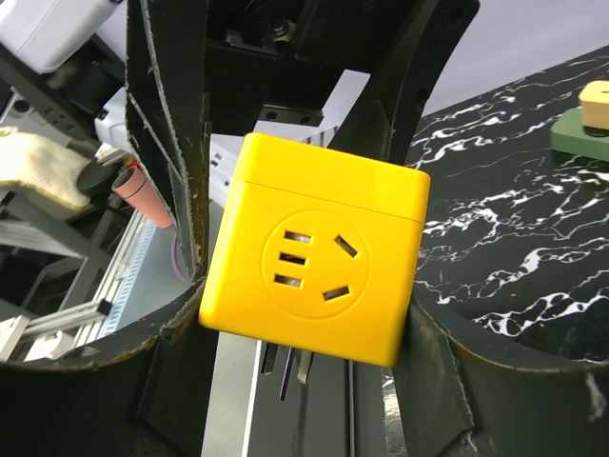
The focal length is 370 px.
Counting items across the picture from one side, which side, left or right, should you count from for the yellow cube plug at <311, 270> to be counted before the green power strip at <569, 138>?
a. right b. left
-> b
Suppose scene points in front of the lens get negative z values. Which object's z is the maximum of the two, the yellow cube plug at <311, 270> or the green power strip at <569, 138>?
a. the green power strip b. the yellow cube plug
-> b
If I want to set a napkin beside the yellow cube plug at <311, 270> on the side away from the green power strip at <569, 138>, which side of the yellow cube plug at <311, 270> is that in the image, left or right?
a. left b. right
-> a
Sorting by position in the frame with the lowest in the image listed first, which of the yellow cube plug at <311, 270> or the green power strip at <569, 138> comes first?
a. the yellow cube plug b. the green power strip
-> a
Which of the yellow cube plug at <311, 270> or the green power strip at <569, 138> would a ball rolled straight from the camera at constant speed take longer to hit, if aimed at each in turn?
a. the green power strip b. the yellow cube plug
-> a
